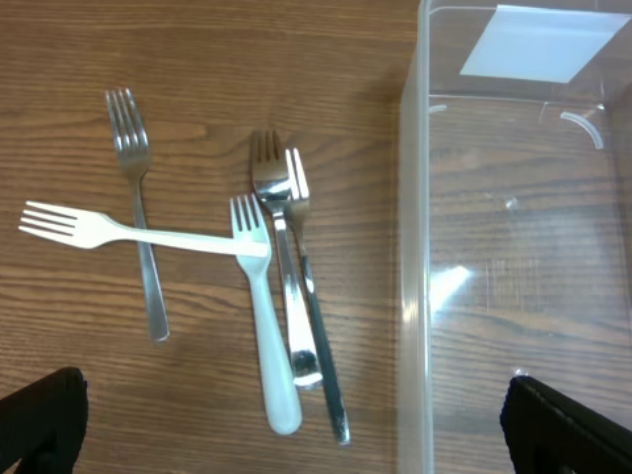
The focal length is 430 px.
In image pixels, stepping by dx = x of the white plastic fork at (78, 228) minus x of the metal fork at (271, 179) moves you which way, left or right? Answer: Left
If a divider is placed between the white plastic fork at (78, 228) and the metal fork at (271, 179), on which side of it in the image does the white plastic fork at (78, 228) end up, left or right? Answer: Left
